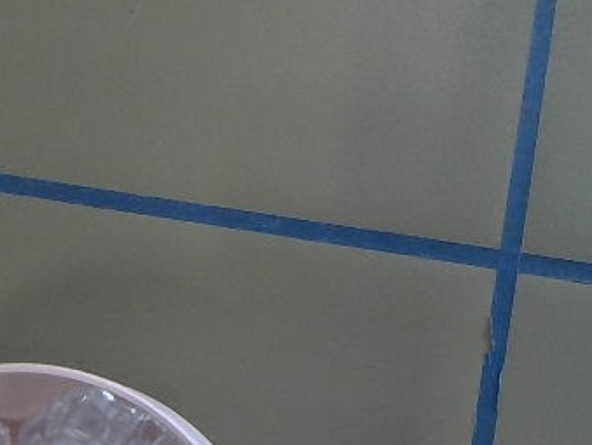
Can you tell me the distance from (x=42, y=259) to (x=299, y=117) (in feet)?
0.502

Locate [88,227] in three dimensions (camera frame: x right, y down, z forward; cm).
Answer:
(-10.8, 0.2, 43.6)

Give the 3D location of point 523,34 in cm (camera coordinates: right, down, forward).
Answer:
(11.6, -9.7, 40.3)

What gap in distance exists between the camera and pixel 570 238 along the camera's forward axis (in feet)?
1.264

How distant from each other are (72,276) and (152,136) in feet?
0.273

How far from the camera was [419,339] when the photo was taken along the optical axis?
15.52 inches

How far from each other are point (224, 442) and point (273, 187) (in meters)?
0.128

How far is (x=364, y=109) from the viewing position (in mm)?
415

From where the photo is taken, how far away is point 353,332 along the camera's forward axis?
401 millimetres

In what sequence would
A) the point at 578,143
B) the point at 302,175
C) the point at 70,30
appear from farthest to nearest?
the point at 70,30 → the point at 302,175 → the point at 578,143

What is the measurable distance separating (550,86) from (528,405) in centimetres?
15.9

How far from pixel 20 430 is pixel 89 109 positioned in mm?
166

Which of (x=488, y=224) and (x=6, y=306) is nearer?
(x=488, y=224)

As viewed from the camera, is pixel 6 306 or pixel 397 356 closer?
pixel 397 356

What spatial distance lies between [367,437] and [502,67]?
7.74 inches

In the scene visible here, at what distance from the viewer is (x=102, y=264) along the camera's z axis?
43.2cm

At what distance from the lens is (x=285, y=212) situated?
1.365 feet

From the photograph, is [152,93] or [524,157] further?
[152,93]

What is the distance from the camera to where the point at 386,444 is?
0.391 m

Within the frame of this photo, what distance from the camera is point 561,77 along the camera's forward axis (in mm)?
396

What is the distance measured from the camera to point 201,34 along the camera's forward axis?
43.8 cm

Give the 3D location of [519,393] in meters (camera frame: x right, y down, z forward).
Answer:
(0.107, 0.082, 0.381)

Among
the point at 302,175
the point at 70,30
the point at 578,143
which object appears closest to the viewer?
the point at 578,143
